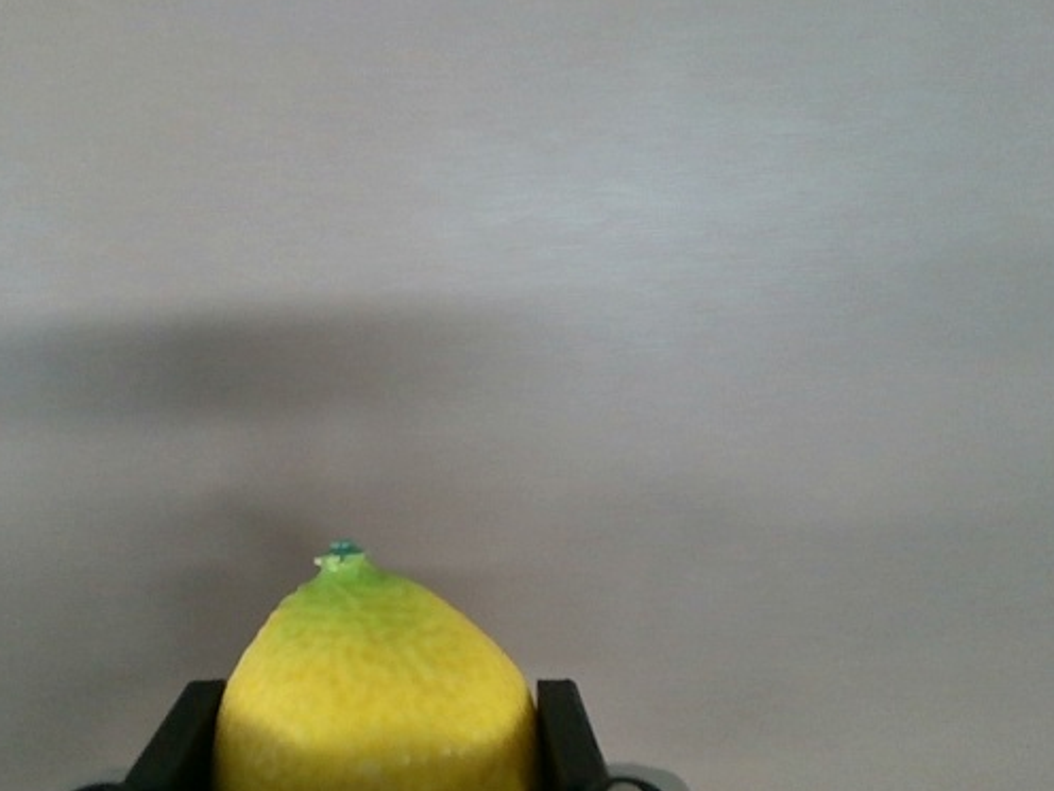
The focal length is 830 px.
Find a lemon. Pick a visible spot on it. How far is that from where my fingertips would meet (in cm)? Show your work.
Where the fingertips would meet: pixel (382, 711), depth ≈ 16.4 cm
Lemon: pixel (377, 781), depth ≈ 12.6 cm
Forward = object depth − fingertip depth = 12.6 − 16.4 = -3.8 cm
Right of the fingertips ≈ 0.2 cm
Down from the fingertips ≈ -0.3 cm
Distance = √(forward² + right² + down²) = √((-3.8)² + 0.2² + (-0.3)²) = 3.8 cm
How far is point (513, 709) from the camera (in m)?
0.14
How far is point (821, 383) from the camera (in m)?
0.24
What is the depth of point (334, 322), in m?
0.24
